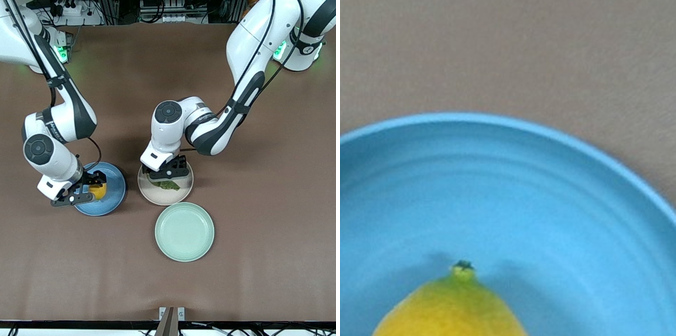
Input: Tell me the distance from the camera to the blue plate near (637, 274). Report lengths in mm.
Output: About 190 mm.
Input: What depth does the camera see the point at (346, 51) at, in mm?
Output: About 211 mm.
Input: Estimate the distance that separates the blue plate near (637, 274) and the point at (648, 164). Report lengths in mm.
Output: About 41 mm.
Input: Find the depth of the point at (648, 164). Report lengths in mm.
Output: About 202 mm.
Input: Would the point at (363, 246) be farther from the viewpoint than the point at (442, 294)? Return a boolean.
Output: True
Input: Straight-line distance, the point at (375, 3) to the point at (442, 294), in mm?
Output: About 110 mm.
